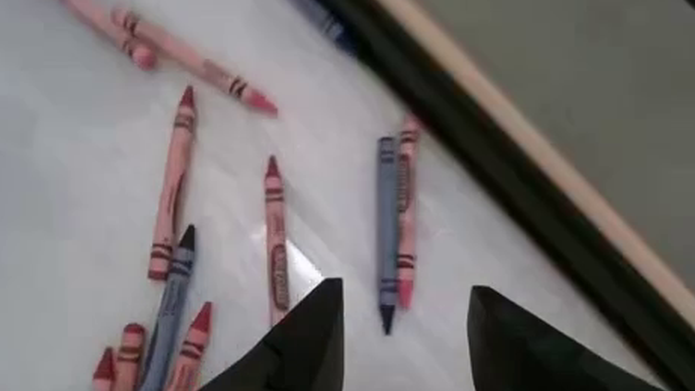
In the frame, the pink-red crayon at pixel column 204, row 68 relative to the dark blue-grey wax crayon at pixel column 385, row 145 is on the left.
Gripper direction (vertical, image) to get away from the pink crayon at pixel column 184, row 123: down.
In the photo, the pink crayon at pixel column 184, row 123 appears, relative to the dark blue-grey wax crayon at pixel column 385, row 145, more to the left.
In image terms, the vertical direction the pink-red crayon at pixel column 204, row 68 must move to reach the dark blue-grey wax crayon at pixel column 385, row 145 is down.
